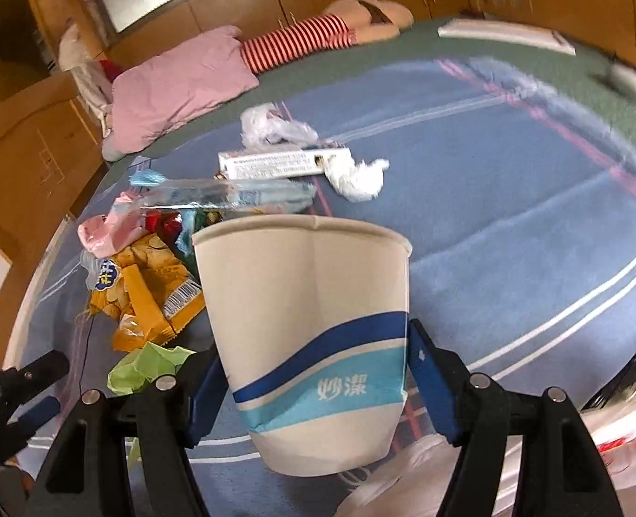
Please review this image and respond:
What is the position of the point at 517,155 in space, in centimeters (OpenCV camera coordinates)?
(21.7, -11.2, 24.1)

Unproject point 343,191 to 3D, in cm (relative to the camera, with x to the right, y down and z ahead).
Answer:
(2.3, -6.3, 26.3)

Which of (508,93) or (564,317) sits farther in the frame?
(508,93)

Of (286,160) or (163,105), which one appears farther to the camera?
(163,105)

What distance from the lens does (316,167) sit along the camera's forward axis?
0.285m

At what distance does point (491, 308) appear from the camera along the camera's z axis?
0.163 m

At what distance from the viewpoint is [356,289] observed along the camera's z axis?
0.089 metres

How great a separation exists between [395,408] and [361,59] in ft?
2.684

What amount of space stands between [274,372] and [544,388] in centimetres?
16.5

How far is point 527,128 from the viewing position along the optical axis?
26.3 cm

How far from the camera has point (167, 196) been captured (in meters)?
0.212

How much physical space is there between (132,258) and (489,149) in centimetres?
38.0

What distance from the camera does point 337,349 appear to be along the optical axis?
0.085m

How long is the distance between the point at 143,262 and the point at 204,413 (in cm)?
20.7

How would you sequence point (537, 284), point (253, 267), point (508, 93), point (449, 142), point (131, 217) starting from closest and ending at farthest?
point (253, 267)
point (537, 284)
point (131, 217)
point (449, 142)
point (508, 93)

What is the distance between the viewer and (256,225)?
8.3 centimetres

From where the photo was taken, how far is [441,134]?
0.299m
